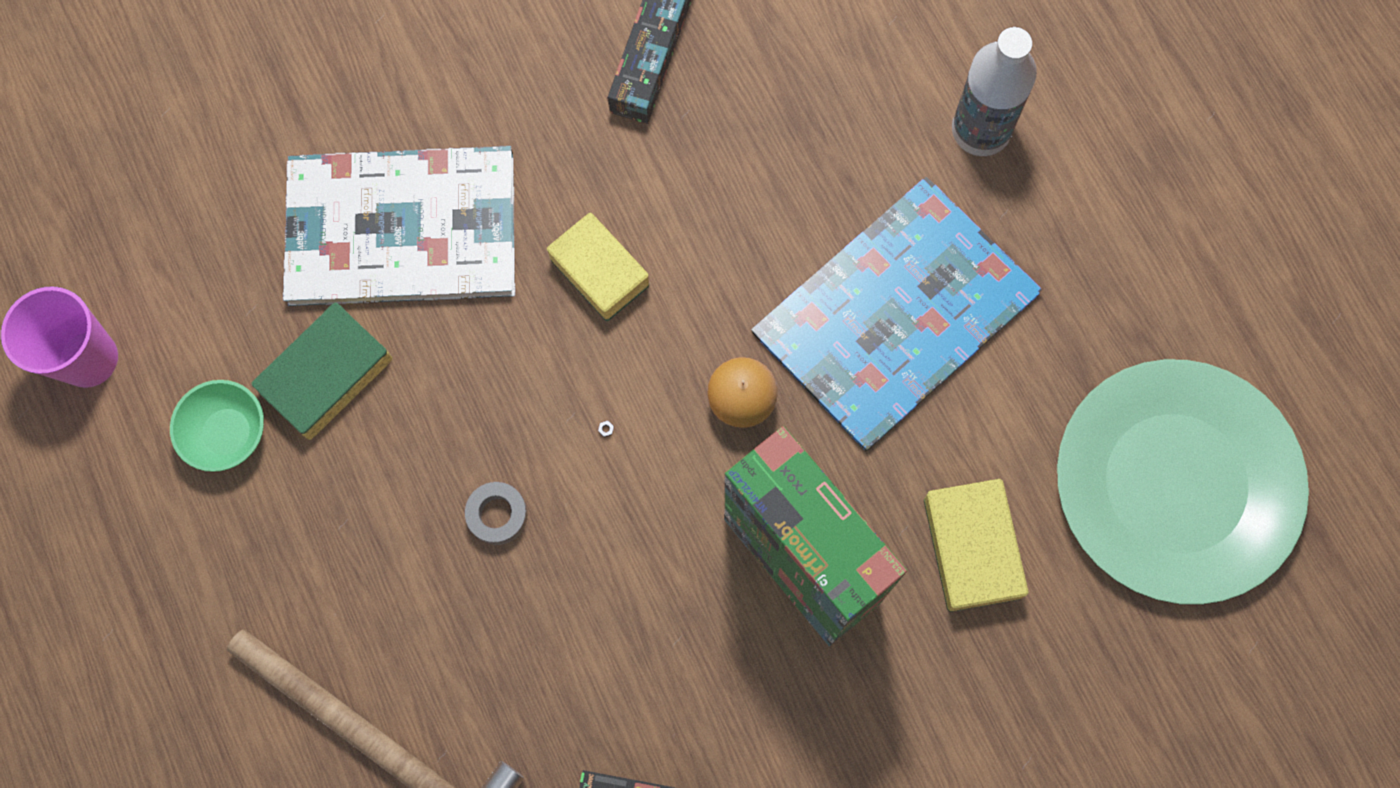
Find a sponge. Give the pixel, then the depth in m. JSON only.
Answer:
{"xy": [322, 371], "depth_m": 1.473}

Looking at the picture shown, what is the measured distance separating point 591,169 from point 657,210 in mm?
81

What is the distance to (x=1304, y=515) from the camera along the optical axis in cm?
143.2

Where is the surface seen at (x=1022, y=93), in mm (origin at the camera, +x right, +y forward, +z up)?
(302, 1428, 282)

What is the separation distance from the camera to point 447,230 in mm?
1522

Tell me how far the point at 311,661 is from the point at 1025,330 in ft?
2.49

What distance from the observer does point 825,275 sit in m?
1.51

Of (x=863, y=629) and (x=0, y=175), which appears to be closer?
(x=863, y=629)

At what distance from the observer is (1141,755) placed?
139.9 cm

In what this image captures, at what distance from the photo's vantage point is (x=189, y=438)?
147.6 cm

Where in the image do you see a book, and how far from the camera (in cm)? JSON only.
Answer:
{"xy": [399, 226], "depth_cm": 152.4}

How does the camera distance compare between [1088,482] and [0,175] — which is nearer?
[1088,482]

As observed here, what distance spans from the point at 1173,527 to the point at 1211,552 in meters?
0.04

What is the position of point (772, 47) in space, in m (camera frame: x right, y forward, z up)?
(0.076, 1.587, 0.361)

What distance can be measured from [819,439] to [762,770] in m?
0.32

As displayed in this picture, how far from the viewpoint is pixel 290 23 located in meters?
1.60

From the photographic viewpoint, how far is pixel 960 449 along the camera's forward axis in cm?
147.5

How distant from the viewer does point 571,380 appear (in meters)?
1.50
